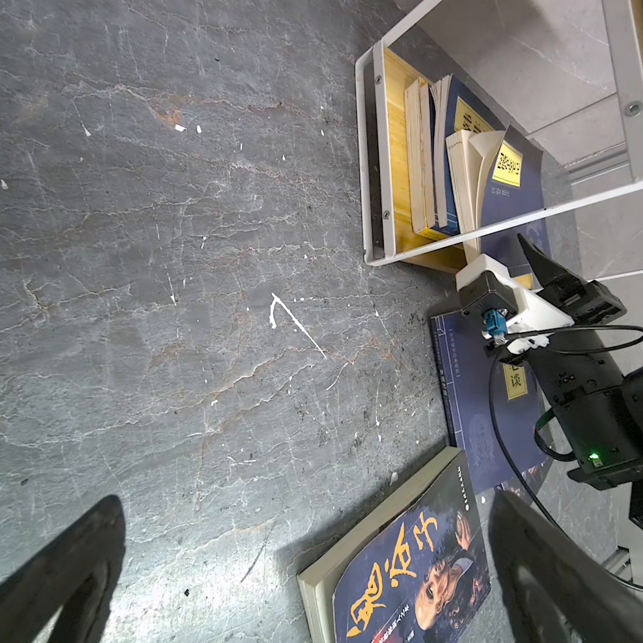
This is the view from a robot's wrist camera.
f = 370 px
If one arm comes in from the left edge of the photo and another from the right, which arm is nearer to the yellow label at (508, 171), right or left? right
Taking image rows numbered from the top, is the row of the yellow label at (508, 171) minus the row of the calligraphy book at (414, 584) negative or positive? negative
